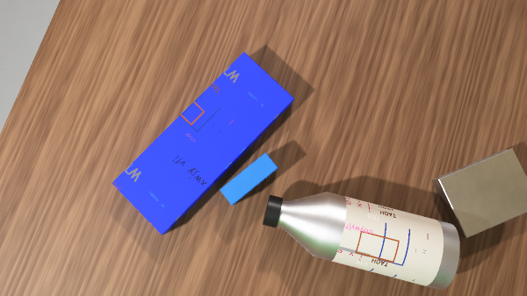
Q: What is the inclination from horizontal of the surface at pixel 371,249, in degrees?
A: roughly 20°
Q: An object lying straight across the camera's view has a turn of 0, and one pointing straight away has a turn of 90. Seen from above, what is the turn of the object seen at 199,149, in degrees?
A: roughly 46°
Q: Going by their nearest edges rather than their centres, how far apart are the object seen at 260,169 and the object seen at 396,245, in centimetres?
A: roughly 1.5 cm
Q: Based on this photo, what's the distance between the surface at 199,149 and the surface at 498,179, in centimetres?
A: roughly 30.5 cm
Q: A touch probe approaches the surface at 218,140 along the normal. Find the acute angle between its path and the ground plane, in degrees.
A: roughly 90°
